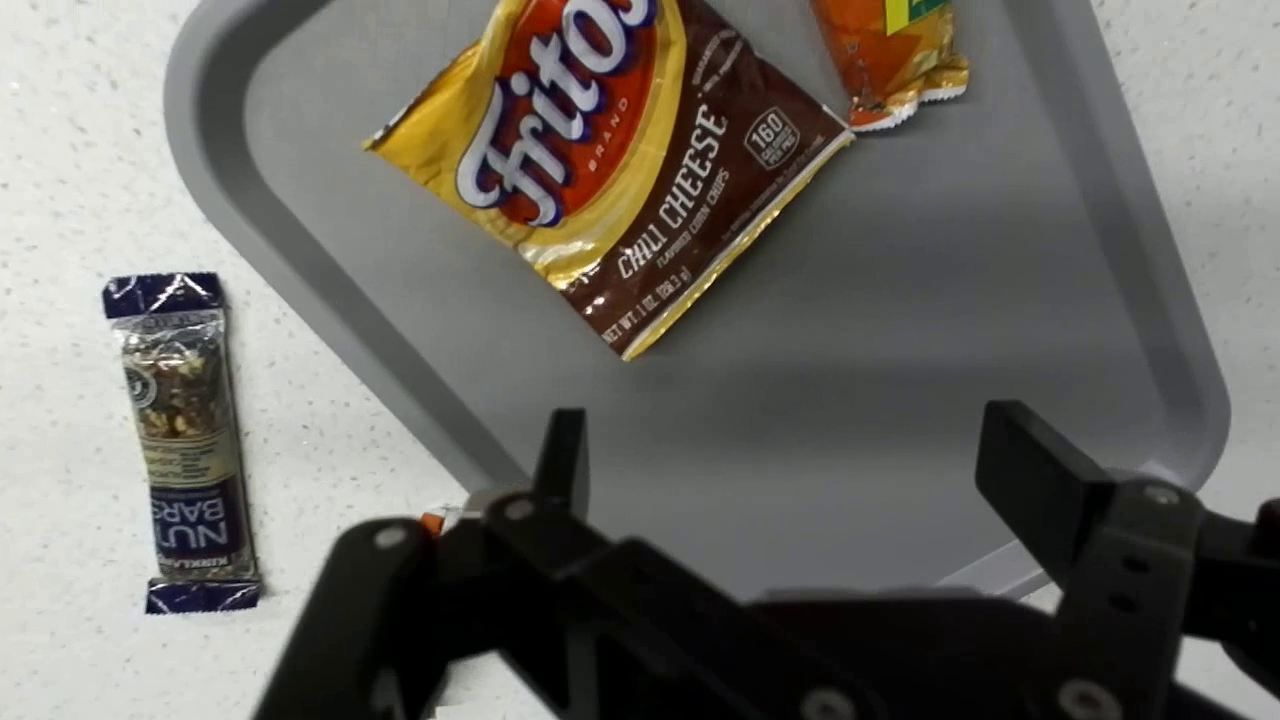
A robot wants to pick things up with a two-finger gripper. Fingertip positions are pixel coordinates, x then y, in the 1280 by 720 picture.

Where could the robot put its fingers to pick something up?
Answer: [[135, 449], [262, 454]]

